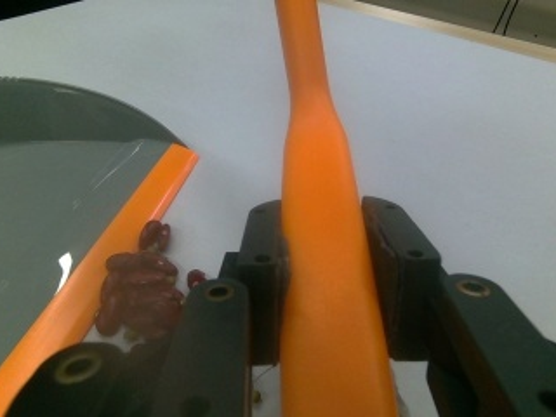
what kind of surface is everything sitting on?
a plain white tabletop
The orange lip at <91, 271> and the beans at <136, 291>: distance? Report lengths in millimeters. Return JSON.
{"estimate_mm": 24}
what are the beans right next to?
the orange edge of the grey pan
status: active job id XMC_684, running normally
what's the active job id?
XMC_684
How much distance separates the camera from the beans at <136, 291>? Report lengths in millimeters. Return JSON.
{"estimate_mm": 152}
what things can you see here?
an orange handle, a grey dustpan with an orange edge, some dark red beans
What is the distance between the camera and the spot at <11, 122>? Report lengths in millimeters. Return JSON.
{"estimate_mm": 240}
